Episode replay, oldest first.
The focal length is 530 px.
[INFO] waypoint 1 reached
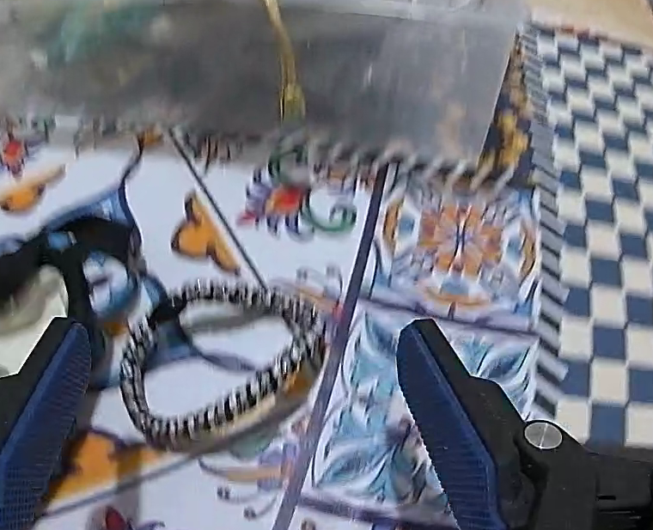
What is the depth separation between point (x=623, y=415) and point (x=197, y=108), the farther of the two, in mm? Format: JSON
{"answer_mm": 60}
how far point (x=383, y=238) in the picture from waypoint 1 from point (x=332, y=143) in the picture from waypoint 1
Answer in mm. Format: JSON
{"answer_mm": 52}
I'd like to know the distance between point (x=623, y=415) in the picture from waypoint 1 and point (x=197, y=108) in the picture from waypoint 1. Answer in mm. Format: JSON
{"answer_mm": 205}
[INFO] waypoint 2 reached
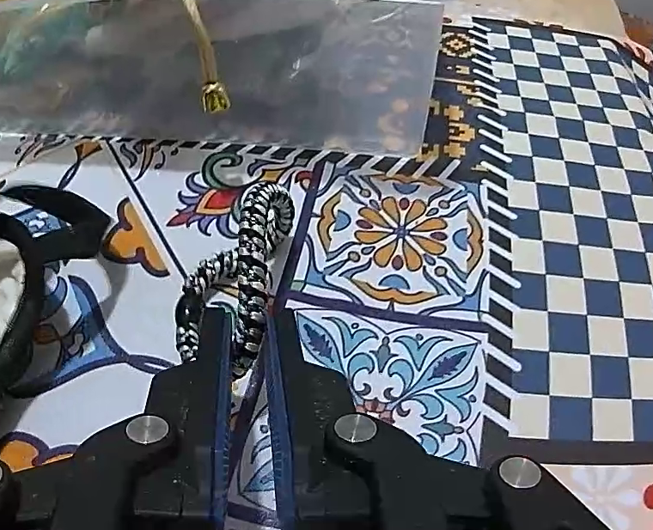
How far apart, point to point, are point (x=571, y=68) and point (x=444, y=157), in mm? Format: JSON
{"answer_mm": 113}
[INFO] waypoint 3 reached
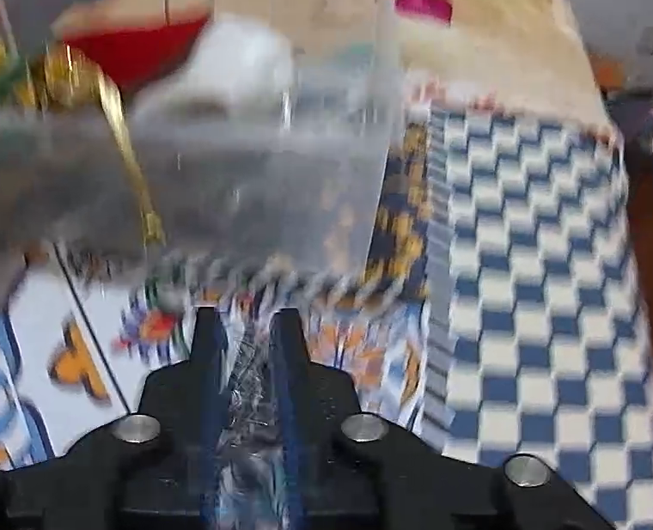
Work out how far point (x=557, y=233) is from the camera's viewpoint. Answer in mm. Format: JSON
{"answer_mm": 236}
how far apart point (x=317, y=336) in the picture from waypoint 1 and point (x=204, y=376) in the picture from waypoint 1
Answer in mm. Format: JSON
{"answer_mm": 38}
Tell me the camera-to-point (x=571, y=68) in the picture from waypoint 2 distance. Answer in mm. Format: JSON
{"answer_mm": 253}
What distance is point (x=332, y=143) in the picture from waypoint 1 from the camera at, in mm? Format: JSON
{"answer_mm": 220}
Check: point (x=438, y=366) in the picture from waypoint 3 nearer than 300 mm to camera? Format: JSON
{"answer": true}
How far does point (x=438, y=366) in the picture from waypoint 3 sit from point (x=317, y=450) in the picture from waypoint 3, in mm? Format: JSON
{"answer_mm": 118}
